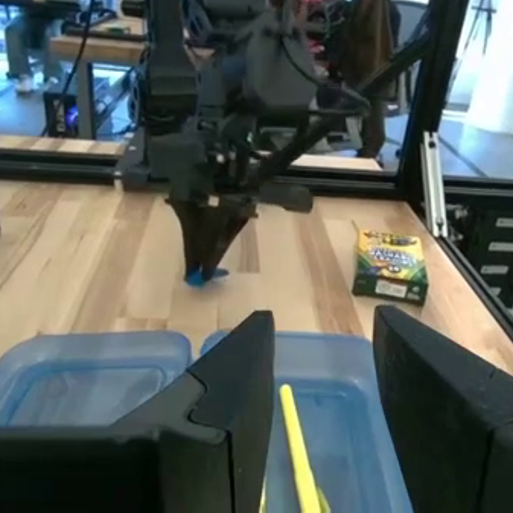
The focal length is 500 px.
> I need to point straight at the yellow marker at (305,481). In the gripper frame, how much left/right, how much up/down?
Right by 0.6 cm, down by 18.5 cm.
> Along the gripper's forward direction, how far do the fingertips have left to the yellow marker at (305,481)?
13.8 cm.
